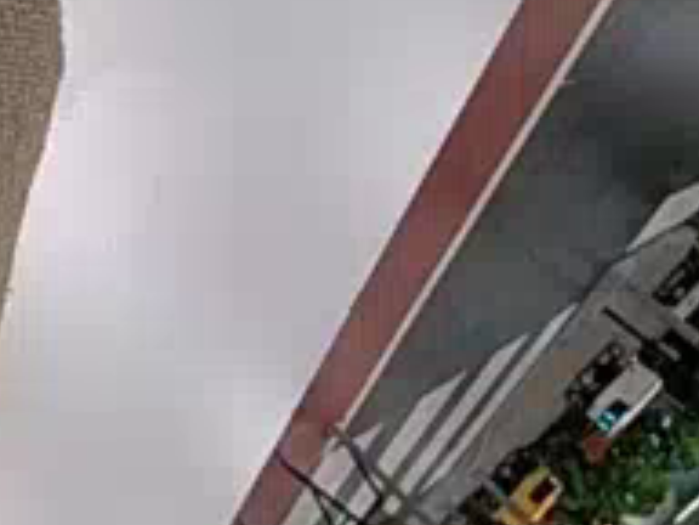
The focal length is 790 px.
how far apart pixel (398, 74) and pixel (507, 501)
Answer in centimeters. The direct distance between pixel (398, 74) and pixel (507, 501) works out to 856.8 centimeters.
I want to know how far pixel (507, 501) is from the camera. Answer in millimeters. The estimated depth of pixel (507, 501) from the camera is 8382 millimeters.
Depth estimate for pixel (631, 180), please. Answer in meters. The camera is separated from pixel (631, 180) by 4.960 meters.
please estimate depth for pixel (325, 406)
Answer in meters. The z-distance from the camera to pixel (325, 406) is 3.505 meters.
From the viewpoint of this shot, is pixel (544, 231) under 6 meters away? yes
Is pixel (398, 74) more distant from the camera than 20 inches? no
